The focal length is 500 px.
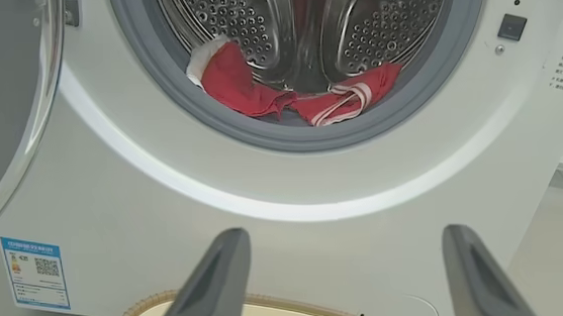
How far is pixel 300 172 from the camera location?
52.0 cm

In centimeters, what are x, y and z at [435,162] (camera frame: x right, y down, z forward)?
(15.9, 0.4, 49.6)

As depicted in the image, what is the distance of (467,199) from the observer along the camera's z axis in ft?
1.641

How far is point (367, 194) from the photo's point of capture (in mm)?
520

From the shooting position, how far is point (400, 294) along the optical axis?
0.573 metres

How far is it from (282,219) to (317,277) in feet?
0.303

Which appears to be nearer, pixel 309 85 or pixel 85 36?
pixel 85 36

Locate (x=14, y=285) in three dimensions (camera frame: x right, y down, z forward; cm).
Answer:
(-32.0, 15.5, 62.3)

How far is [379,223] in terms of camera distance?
523mm

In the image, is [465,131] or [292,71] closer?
[465,131]

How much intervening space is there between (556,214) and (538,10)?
2.706 feet

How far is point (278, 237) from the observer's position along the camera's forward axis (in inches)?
21.34

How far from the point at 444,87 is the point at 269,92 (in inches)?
7.27

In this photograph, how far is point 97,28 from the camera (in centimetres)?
48.0

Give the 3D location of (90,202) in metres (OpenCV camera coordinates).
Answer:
(-0.201, 0.048, 0.549)

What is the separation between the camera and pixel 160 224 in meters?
0.551

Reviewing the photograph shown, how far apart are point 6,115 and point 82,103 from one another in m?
0.192

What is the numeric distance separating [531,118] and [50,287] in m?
0.576

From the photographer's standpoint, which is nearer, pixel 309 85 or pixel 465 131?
pixel 465 131

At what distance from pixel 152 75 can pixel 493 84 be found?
326 mm

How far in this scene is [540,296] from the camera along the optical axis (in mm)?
819
